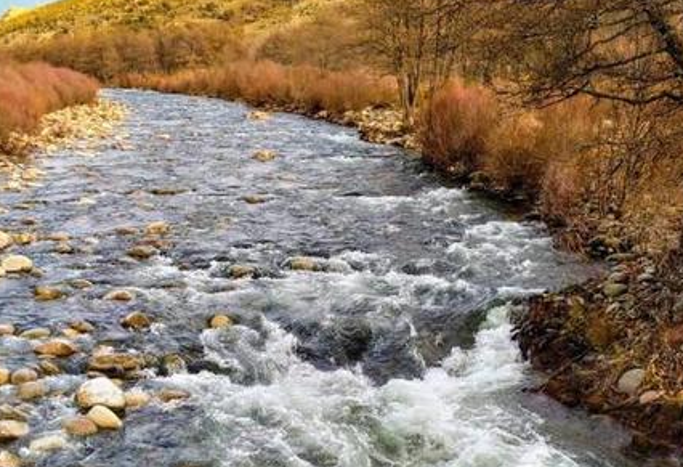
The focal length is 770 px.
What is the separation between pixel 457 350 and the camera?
24.7ft

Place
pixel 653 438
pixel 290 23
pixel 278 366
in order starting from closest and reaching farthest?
pixel 653 438 → pixel 278 366 → pixel 290 23

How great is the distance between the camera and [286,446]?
563cm

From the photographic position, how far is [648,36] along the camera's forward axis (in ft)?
24.3

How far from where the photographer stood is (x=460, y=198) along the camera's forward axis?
13.8 metres

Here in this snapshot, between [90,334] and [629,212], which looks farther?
[629,212]

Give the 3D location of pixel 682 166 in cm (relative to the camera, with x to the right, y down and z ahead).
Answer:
(297, -58, 723)

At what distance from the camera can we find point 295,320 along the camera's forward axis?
8.01 meters

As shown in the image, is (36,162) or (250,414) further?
(36,162)

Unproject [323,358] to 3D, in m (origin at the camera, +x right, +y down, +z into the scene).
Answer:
(-0.18, 1.18, 7.29)

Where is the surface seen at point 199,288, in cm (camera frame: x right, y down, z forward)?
(-165, 63, 885)

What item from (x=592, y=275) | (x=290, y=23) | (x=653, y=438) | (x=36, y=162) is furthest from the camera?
(x=290, y=23)

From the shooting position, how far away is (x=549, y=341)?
24.1 ft

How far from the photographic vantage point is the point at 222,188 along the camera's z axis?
14.6 meters

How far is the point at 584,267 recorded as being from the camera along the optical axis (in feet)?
31.8

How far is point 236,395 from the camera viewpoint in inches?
251

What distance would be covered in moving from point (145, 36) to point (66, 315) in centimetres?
5257

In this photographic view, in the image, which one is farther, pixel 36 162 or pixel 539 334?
pixel 36 162

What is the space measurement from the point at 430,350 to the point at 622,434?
2027 millimetres

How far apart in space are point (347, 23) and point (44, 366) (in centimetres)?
2965

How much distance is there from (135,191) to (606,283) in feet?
29.1

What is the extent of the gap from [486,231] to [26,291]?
254 inches

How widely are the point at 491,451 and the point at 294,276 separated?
4.21m
